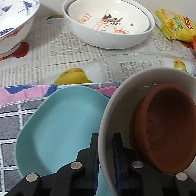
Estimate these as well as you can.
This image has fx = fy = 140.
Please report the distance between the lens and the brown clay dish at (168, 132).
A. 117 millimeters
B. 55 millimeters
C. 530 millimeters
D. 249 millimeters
A.
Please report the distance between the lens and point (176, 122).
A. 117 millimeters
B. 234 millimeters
A.
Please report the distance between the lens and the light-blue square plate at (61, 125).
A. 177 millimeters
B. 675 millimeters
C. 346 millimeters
A.
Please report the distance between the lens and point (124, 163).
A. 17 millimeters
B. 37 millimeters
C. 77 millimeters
C.
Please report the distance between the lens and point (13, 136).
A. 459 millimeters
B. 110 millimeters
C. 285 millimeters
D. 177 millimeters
D.
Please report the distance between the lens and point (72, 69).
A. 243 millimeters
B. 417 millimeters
A.
